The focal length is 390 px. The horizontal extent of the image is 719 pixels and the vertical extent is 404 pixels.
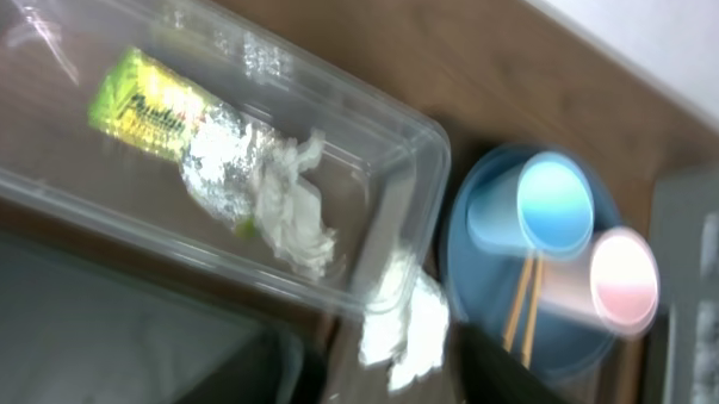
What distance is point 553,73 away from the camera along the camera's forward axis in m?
0.440

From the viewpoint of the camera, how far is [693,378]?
0.357m

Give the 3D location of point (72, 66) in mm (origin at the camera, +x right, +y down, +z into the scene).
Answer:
(-206, -98, 281)

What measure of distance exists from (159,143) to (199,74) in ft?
0.194

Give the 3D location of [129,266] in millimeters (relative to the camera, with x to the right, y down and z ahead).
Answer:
(-161, 45, 273)

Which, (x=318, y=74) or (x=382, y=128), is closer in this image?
(x=318, y=74)

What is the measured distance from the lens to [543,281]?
13.63 inches

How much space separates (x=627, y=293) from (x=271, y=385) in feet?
1.107

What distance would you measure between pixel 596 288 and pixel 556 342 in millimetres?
83

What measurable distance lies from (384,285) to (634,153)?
1.306ft

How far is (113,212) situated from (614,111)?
53.3 cm

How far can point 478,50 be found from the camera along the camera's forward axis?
410 mm

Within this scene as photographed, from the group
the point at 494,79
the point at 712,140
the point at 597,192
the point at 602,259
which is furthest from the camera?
the point at 712,140

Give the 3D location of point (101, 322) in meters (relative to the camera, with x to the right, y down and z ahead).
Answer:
(-0.174, 0.082, 0.263)

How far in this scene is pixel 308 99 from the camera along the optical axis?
27.1 cm

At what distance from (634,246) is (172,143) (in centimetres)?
37.5

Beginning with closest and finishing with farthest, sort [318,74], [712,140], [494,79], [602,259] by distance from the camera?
[318,74], [602,259], [494,79], [712,140]

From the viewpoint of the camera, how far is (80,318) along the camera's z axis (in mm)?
259

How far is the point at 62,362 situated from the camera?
252 millimetres

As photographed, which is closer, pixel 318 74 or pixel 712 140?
pixel 318 74

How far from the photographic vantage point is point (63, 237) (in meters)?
0.264

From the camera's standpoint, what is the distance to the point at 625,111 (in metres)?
0.468

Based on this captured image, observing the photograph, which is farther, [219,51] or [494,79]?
[494,79]
